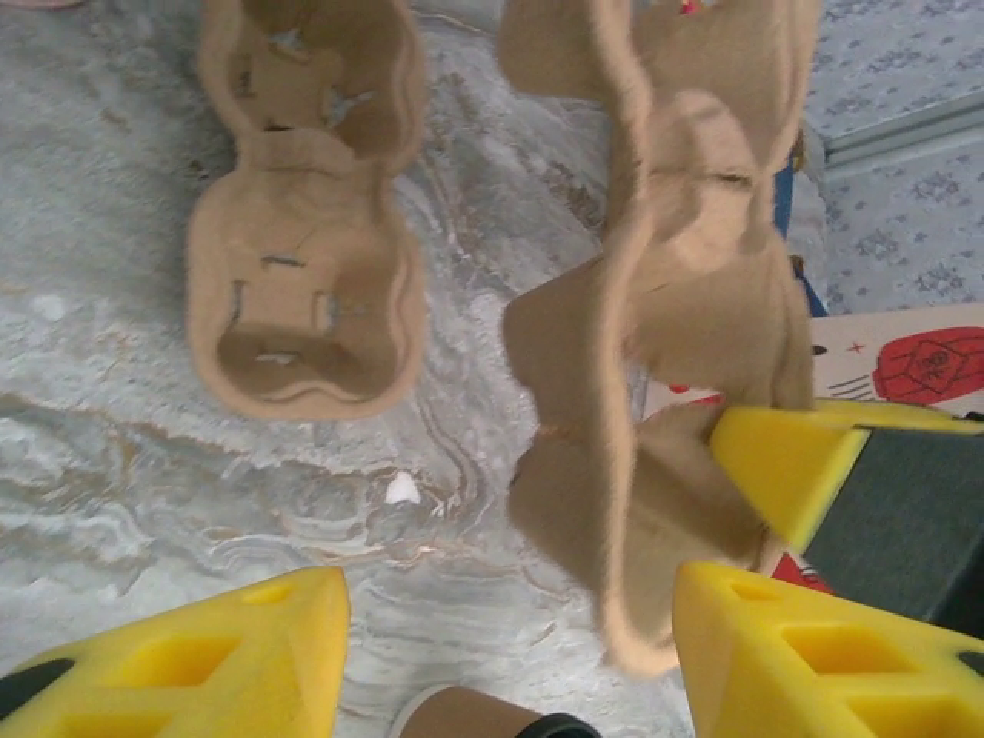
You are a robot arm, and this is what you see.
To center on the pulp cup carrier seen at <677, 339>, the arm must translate right.
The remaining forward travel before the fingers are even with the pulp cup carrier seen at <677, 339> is 0.10 meters.
